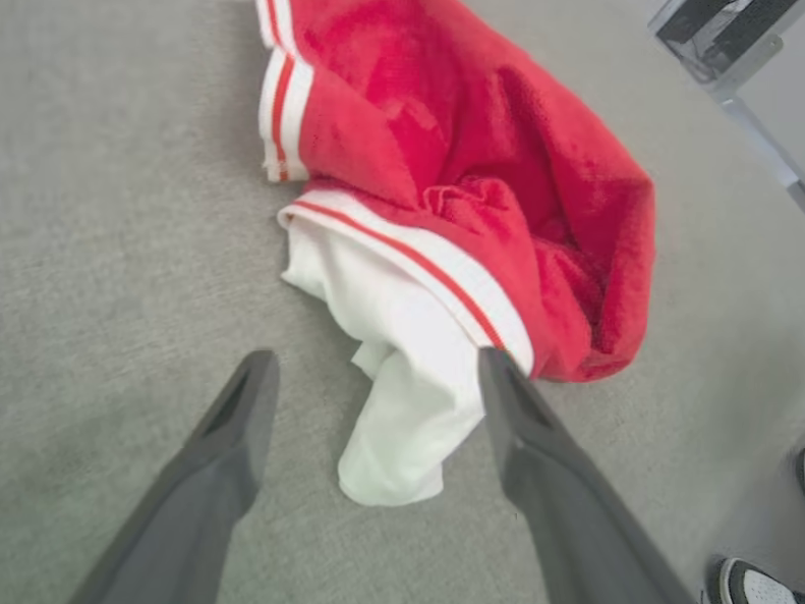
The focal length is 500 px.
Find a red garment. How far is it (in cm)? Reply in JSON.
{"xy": [415, 116], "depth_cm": 20.0}
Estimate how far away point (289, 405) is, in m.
0.170
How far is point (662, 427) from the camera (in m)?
0.245
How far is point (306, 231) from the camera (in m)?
0.185
